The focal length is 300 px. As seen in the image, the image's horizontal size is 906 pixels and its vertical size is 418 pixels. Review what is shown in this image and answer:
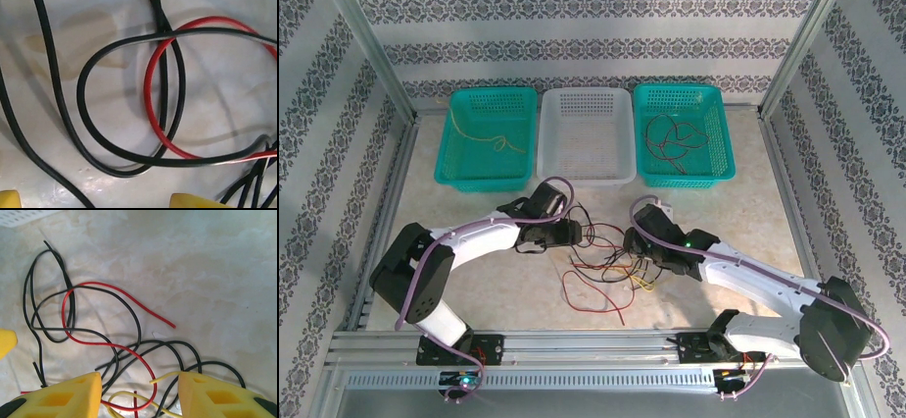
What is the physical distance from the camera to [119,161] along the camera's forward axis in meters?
0.139

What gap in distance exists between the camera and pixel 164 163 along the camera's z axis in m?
0.139

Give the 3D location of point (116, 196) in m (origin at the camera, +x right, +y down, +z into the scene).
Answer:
(-0.011, 0.044, 0.141)

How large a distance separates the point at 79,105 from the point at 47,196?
0.042m

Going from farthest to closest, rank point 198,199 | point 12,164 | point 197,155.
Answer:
point 197,155
point 12,164
point 198,199

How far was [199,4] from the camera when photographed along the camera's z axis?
0.151 meters

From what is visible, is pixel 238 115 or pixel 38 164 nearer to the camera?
pixel 38 164

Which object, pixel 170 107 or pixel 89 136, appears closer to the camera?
pixel 89 136

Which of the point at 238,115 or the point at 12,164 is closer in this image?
the point at 12,164

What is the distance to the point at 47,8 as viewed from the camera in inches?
4.35

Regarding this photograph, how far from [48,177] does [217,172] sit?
99 millimetres

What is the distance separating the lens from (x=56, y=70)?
11.2 centimetres

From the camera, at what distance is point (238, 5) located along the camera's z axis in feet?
0.544

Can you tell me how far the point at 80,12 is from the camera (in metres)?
0.118

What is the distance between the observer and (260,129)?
0.191m

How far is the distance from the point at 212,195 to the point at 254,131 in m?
0.046

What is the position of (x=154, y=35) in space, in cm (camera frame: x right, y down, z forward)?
(0.7, -3.1, 13.5)

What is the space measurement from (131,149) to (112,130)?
0.015 m

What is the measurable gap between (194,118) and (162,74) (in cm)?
3.2

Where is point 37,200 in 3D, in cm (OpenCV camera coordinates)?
(-4.3, 4.1, 12.0)

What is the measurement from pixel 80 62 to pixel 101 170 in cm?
5.0

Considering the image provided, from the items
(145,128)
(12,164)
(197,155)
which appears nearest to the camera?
(12,164)

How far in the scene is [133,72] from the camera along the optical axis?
13.6cm
